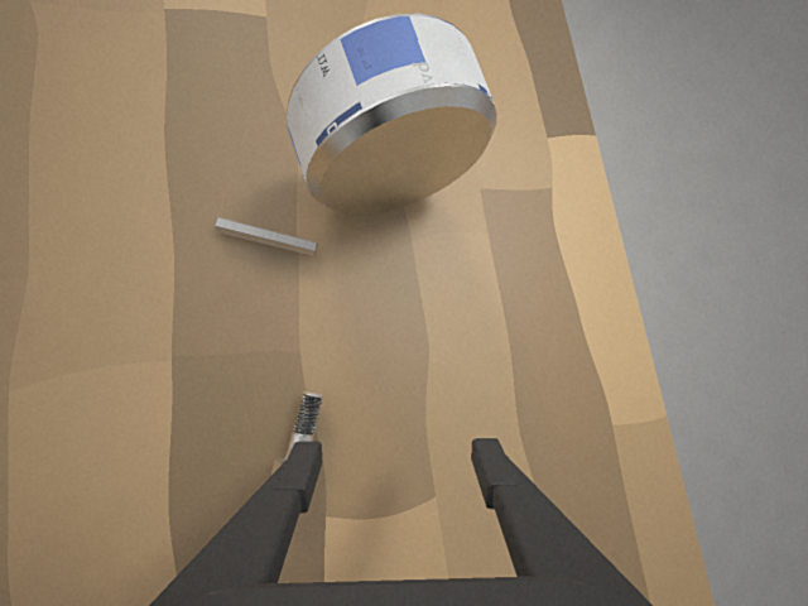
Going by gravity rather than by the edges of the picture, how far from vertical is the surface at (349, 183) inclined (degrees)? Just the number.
0
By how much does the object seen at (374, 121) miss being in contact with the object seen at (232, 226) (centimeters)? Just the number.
2
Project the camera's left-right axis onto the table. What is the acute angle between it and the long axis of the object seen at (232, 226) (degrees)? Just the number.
10
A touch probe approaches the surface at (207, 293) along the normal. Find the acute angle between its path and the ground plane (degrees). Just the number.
90
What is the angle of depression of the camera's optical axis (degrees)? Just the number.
73
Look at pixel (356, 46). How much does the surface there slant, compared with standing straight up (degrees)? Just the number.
62
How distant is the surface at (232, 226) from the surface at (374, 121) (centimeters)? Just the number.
9
